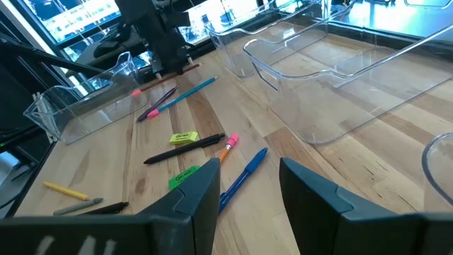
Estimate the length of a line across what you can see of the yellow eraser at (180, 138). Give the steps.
Physical size ≈ 5.1 cm
Opposite edges: (169, 140), (197, 136)
Size in the image = √((197 - 169)² + (140 - 136)²) = 28 px
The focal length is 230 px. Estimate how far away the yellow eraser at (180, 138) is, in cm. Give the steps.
Depth = focal length × physical size / size in the image = 230 × 5.1 / 28 = 41.9 cm
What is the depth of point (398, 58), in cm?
23.5
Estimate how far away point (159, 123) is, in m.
0.474
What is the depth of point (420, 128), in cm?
25.6
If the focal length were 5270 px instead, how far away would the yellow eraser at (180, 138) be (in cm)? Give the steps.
Depth = focal length × physical size / size in the image = 5270 × 5.1 / 28 = 959.9 cm
